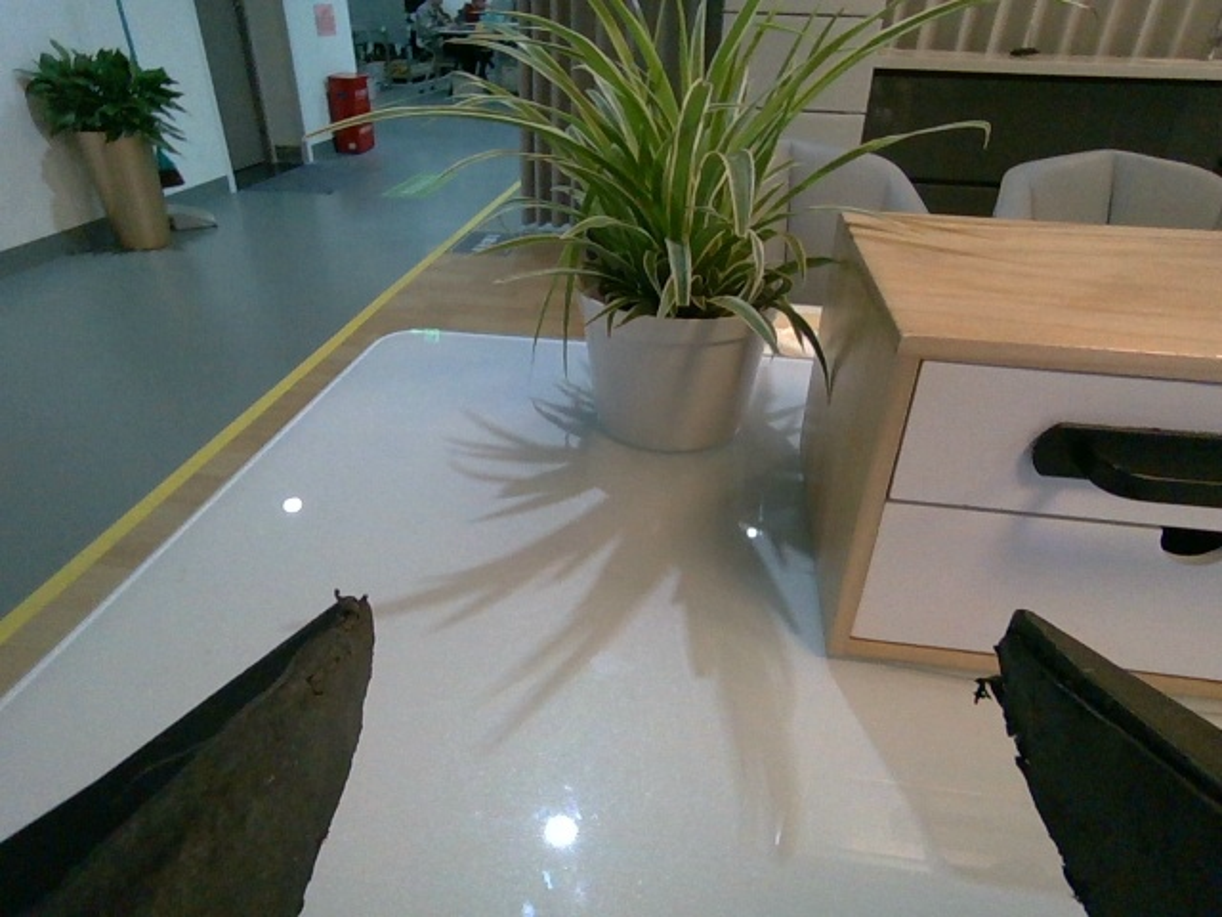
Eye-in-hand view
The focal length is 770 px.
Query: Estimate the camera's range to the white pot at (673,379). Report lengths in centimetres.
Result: Roughly 63 cm from the viewpoint.
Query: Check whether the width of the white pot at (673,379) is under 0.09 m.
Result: Nope.
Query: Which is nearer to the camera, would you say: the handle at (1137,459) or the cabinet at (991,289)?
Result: The nearer one is the handle.
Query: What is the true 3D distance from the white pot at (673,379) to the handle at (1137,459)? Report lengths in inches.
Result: Looks like 14 in.
